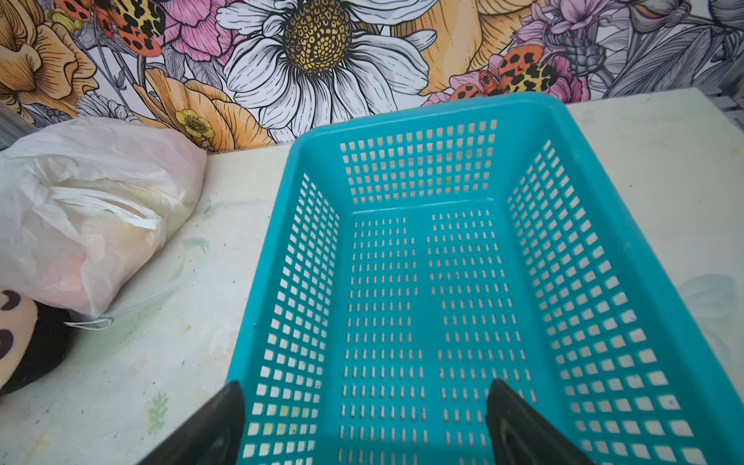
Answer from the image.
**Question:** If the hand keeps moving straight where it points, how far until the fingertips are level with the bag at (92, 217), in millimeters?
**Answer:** 235

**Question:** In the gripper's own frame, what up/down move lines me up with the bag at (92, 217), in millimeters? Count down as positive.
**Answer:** 28

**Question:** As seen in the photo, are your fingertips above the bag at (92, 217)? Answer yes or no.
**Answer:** no

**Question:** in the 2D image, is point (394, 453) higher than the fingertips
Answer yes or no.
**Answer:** no

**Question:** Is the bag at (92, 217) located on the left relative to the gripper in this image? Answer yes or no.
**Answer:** yes

